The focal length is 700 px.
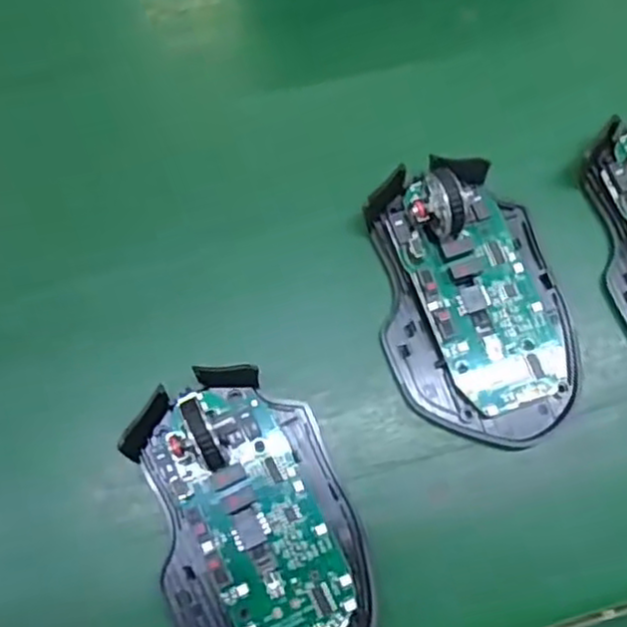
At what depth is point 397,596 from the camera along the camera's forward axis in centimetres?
26.0

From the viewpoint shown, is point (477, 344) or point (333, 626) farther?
point (477, 344)

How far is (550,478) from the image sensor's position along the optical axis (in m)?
0.28

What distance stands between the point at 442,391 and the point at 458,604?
3.09 inches

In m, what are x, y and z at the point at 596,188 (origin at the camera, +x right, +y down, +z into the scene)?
(0.119, -0.053, 0.304)

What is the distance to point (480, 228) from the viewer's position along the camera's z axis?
0.29 metres

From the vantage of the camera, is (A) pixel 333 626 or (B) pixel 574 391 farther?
(B) pixel 574 391

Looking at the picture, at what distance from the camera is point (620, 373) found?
11.35 inches

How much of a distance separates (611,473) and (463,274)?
9.4 centimetres

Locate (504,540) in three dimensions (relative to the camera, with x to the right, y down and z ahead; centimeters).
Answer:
(7.2, 8.6, 27.1)

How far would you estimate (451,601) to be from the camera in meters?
0.26

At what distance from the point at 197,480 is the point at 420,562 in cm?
8.8

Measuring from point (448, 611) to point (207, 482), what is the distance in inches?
3.94

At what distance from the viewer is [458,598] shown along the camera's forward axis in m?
0.26

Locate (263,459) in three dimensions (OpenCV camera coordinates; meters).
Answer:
(-0.019, 0.055, 0.262)

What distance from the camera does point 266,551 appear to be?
25.3 cm

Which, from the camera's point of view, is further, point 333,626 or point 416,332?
point 416,332

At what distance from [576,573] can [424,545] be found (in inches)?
2.26

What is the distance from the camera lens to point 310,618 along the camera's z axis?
0.818ft

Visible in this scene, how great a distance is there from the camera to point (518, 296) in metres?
0.29

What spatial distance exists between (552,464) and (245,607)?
0.13 m
